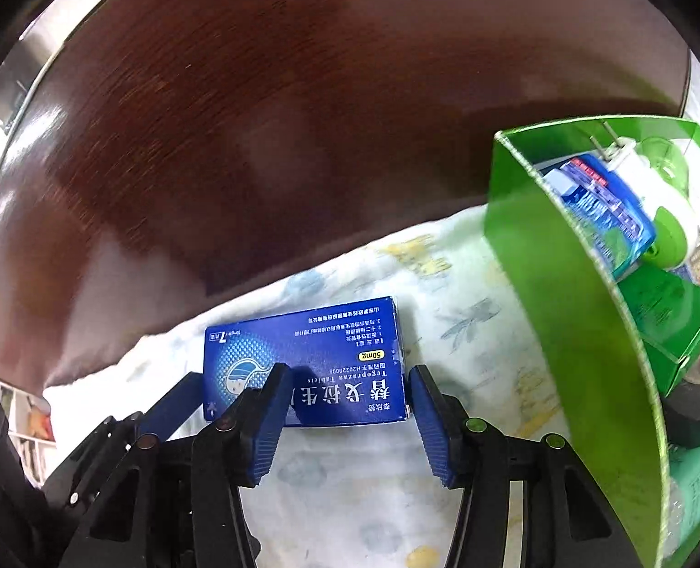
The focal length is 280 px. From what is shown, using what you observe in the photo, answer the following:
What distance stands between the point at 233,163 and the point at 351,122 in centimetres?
4.2

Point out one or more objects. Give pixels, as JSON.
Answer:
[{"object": "green carton", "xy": [668, 315]}, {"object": "dark tape roll", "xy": [691, 411]}, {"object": "blue pack", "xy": [599, 215]}]

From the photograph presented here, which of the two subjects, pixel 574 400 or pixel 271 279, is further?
pixel 271 279

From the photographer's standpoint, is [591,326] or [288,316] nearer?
[591,326]

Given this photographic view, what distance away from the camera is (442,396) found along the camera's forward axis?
0.090 meters

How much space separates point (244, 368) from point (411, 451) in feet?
0.301

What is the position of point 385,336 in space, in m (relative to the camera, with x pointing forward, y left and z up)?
(0.119, -0.015, -0.022)

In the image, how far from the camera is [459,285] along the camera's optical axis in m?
0.138

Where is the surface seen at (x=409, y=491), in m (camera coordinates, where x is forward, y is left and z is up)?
(0.106, -0.029, -0.099)

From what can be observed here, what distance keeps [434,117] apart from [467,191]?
0.156ft

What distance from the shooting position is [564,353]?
0.089 meters

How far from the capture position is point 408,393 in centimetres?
11.3

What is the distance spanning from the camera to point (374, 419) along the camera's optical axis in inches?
4.19

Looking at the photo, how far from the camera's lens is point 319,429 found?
13.1cm

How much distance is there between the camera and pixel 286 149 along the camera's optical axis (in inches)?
3.33

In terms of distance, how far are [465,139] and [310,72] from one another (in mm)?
65

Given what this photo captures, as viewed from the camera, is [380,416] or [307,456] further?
[307,456]

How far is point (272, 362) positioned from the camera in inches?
4.98
